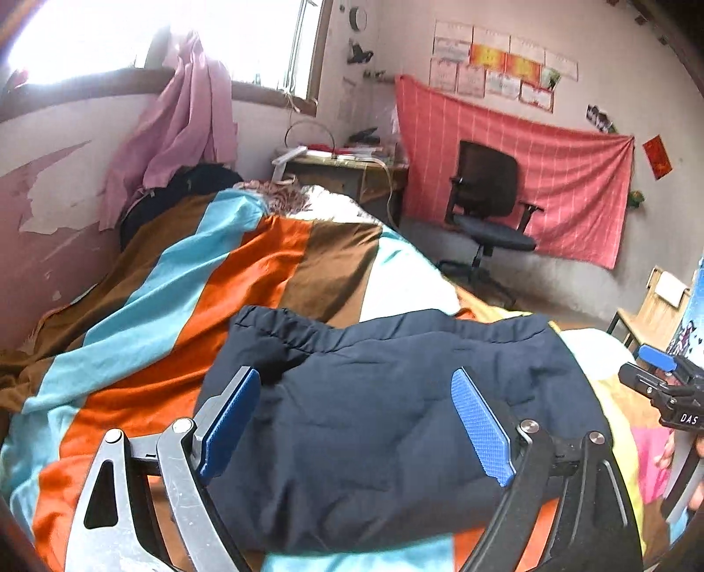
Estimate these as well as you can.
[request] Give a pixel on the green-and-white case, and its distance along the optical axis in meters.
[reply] Green-and-white case not found.
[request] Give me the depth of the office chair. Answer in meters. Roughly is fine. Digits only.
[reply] 1.49
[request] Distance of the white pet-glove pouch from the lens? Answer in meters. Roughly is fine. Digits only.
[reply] Not in view.
